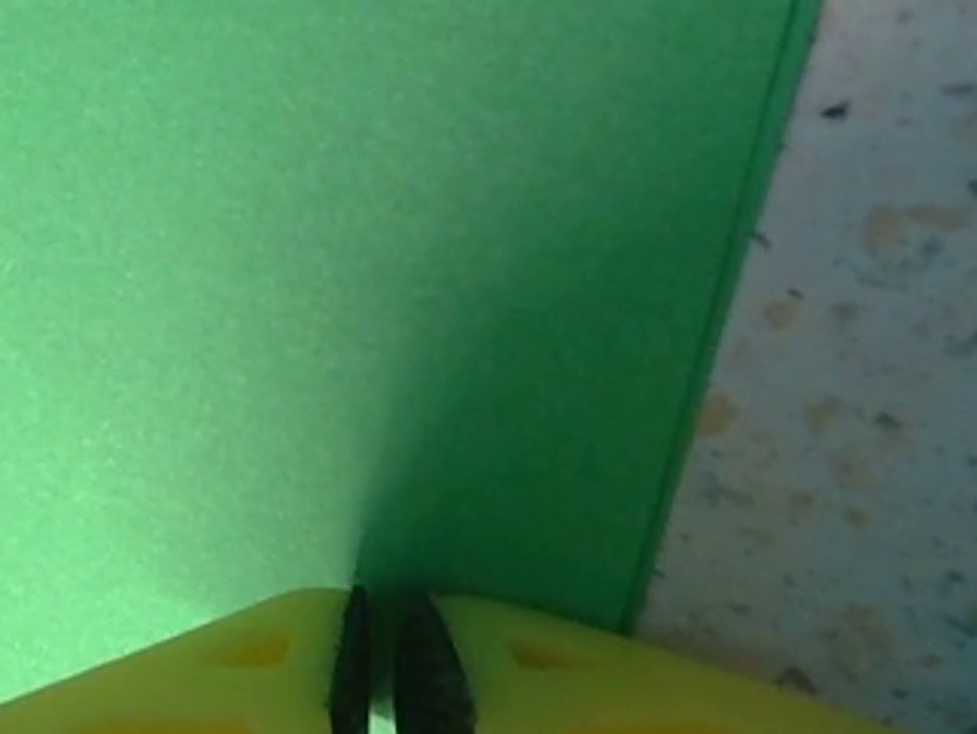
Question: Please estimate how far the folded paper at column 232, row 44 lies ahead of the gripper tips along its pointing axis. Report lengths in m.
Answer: 0.008 m

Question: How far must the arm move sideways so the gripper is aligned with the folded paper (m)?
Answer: 0.012 m to the left

